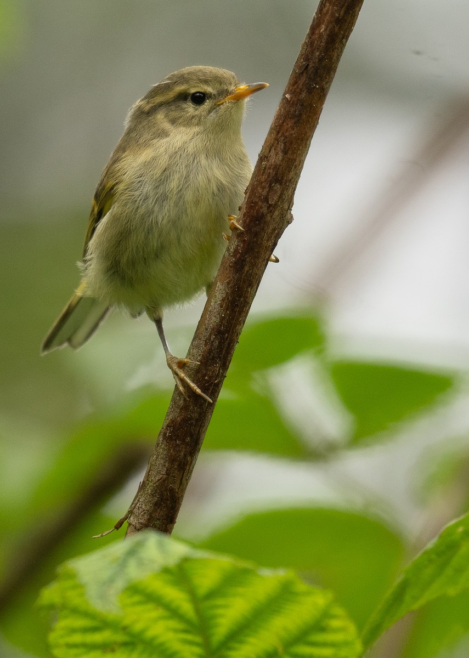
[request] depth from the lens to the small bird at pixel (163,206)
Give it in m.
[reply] Around 0.313 metres.
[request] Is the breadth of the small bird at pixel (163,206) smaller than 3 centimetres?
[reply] No
